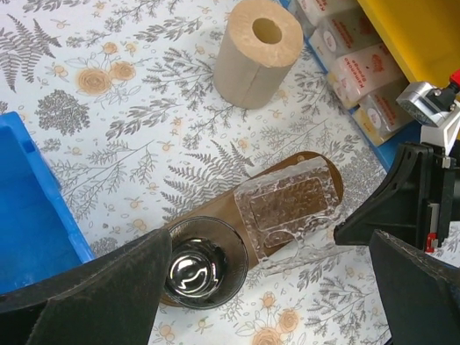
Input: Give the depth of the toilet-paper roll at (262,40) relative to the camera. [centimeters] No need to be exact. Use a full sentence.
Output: Along the camera's viewing axis, the toilet-paper roll at (262,40) is 47 centimeters out.
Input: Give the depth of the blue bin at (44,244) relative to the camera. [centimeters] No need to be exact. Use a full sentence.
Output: Along the camera's viewing axis, the blue bin at (44,244) is 38 centimeters out.
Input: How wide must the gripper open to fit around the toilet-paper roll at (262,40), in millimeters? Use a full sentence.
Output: The toilet-paper roll at (262,40) is roughly 96 millimeters across.
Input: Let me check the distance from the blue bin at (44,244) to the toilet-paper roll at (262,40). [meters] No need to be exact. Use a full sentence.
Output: The segment joining the blue bin at (44,244) and the toilet-paper roll at (262,40) has a length of 0.37 meters.
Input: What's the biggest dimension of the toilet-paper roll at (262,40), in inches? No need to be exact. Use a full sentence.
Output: Measured along its longest side, the toilet-paper roll at (262,40) is about 6 inches.
